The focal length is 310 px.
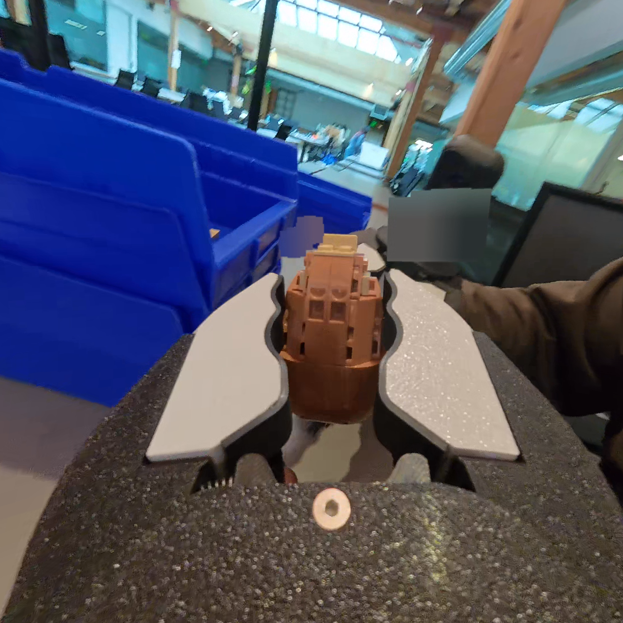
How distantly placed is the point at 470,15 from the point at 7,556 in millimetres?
6930

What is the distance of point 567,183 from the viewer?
101.76 inches

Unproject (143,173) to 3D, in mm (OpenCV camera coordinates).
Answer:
(-69, -58, 132)

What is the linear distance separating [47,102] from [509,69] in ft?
5.792

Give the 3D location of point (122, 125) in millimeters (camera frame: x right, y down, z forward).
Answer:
(-72, -72, 122)

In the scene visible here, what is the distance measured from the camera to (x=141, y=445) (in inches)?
2.65

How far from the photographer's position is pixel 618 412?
0.332 m

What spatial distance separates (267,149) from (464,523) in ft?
1.087

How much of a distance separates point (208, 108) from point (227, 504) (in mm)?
5296

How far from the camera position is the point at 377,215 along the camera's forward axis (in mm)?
1462

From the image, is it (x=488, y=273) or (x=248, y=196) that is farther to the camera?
(x=488, y=273)

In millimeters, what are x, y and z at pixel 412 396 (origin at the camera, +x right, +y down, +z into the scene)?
(24, 20, 72)

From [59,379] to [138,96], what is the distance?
27.0 centimetres

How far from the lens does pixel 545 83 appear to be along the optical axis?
3740 mm

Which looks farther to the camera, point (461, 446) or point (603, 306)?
point (603, 306)

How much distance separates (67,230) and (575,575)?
0.201m

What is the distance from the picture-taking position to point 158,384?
8.0 centimetres

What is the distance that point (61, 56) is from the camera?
242.2 cm

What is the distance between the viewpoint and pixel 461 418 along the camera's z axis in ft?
0.218

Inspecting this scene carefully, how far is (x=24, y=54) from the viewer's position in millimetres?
2170

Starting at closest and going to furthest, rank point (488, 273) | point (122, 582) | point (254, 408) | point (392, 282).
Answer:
point (122, 582) < point (254, 408) < point (392, 282) < point (488, 273)

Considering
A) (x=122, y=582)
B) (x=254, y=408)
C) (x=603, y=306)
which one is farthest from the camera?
(x=603, y=306)

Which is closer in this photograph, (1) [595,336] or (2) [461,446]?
(2) [461,446]
